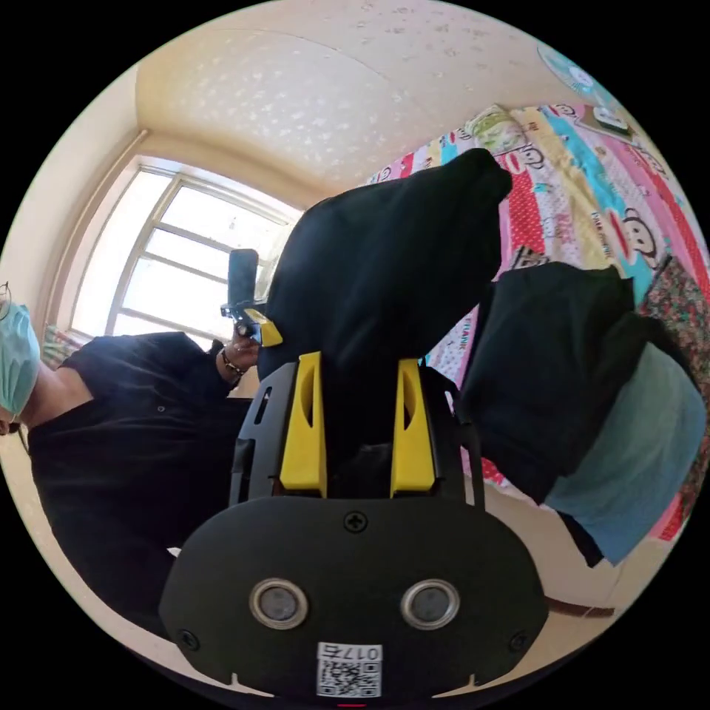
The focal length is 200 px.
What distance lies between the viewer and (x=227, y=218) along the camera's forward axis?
5.471 ft

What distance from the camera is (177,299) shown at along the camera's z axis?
5.237ft

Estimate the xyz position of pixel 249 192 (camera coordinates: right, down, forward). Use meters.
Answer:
(-1.097, -1.764, 1.562)

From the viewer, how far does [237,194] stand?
5.152ft

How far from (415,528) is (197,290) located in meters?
2.437

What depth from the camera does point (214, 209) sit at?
5.147 ft

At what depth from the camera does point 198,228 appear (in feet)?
5.046

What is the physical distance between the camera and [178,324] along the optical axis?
1.650 m

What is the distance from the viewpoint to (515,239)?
46.9 cm

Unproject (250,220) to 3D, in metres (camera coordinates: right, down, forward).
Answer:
(-1.150, -1.550, 1.800)

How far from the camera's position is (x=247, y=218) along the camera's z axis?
177.7 cm

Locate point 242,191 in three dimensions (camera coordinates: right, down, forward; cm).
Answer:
(-117.8, -178.7, 154.7)

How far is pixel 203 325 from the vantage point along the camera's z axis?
178.4 centimetres
